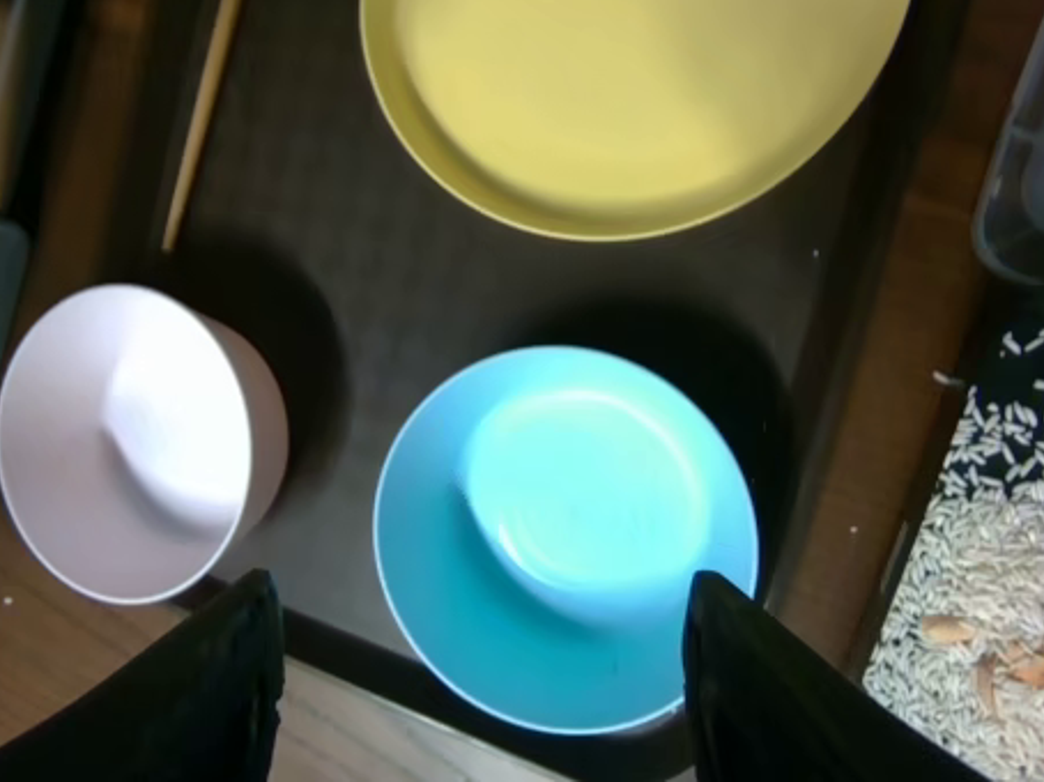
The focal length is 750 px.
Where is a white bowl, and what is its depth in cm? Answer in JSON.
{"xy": [141, 415], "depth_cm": 32.6}
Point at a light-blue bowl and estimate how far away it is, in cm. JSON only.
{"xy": [564, 495], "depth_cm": 26.8}
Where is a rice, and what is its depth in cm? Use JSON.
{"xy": [1015, 566], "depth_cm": 23.2}
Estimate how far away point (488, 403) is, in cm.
25.8
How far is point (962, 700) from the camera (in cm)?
23.7
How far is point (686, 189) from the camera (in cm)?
25.9
